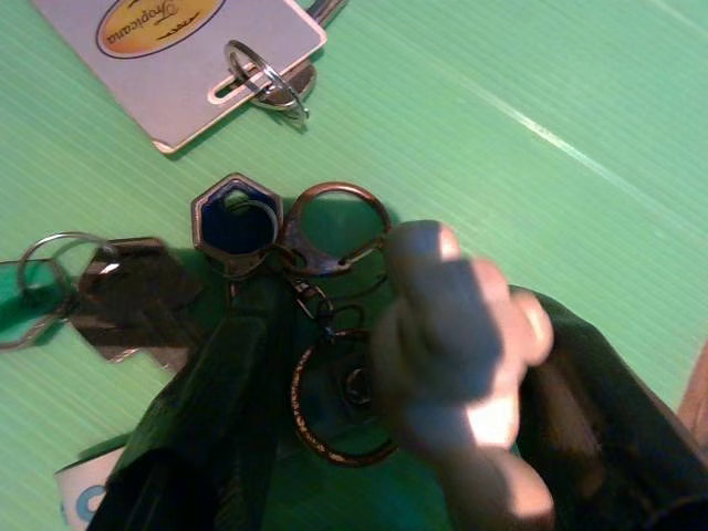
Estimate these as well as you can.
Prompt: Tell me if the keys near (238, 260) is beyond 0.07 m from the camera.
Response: Yes.

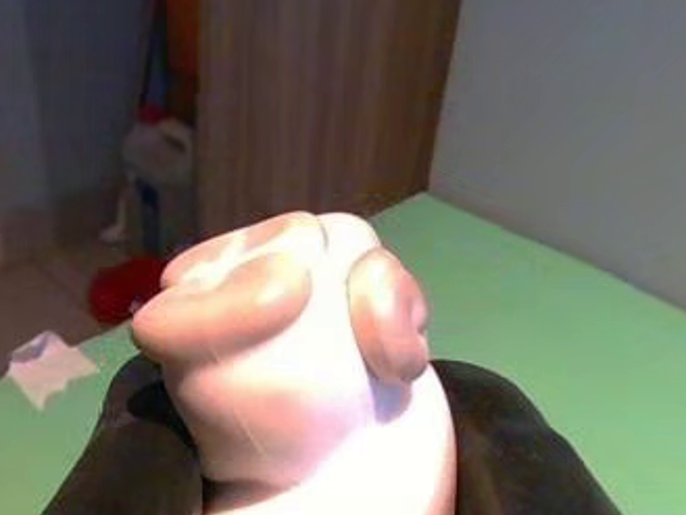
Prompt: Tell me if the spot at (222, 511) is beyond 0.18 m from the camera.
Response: No.

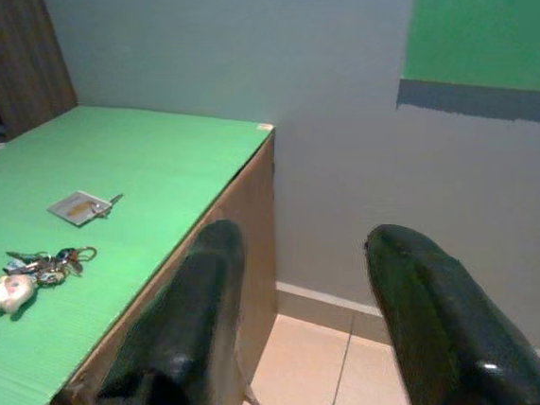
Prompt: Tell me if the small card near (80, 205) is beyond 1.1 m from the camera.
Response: No.

